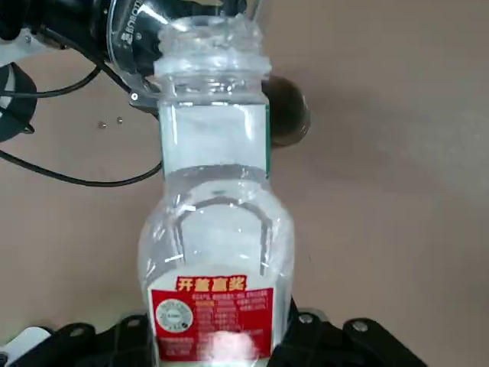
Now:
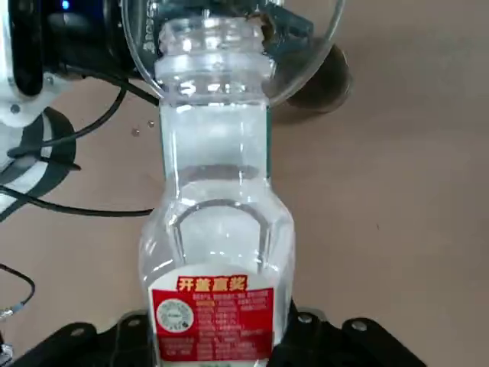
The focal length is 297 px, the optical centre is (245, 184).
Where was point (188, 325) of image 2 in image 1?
moved
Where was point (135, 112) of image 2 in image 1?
[103, 106]
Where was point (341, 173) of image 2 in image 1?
[287, 201]
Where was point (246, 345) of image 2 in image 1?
moved
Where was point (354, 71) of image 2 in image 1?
[313, 114]
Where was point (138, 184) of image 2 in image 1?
[91, 177]
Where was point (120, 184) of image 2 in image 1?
[72, 173]
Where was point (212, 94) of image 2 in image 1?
moved
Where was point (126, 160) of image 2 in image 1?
[84, 150]
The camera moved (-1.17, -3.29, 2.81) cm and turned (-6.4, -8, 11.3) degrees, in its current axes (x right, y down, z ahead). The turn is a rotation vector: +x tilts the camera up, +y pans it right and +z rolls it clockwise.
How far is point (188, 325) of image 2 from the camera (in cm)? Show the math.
In image 1: it moved, so can't triangulate
Depth ≈ 9.8 cm
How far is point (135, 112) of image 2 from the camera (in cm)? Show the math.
In image 1: (103, 106)
Lens distortion: small
Without the rotation = (103, 106) rotated by (6.4, 8, -11.3) degrees = (132, 100)
Parallax in y = 100 - 112 = -12 px
Pixels from centre = 100 - 184 = -84 px
Depth = (focal length * move down - pixels from centre * move ahead) / parallax = (297 * (-3.29) - (-84) * 2.81) / (-12) = (-977.13 - (-236.04)) / (-12) = -741.09 / (-12) = 61.8 cm
